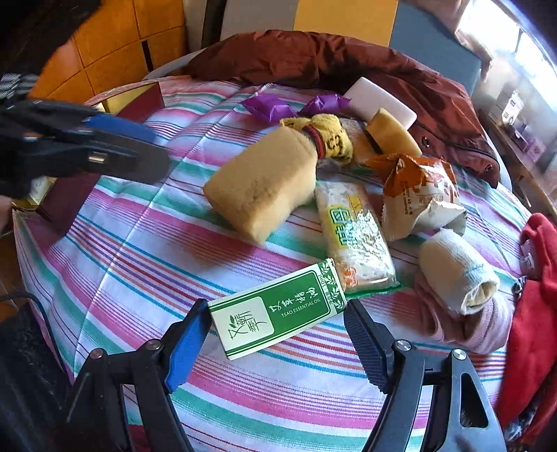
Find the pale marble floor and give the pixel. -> not visible
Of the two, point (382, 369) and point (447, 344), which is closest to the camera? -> point (382, 369)
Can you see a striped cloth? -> yes
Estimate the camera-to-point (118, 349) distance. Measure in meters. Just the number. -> 0.111
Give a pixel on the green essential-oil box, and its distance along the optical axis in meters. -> (277, 308), 0.101 metres
